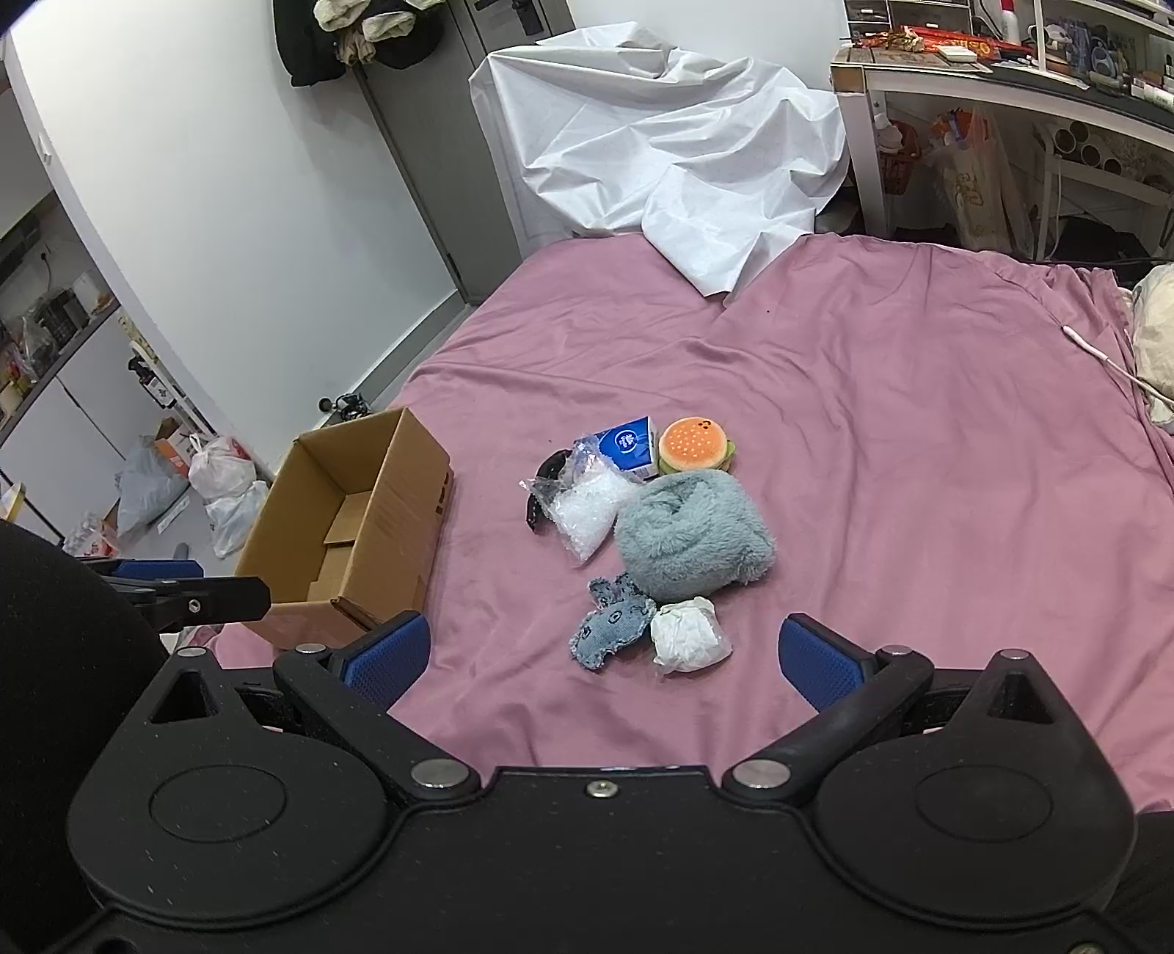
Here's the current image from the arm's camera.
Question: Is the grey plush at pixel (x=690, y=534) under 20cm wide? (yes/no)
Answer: Yes.

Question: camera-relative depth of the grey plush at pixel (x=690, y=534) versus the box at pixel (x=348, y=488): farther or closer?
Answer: Closer.

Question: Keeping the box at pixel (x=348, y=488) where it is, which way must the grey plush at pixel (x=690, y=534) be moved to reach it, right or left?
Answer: Left.

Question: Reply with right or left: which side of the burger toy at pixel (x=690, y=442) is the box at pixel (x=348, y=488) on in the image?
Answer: Left.

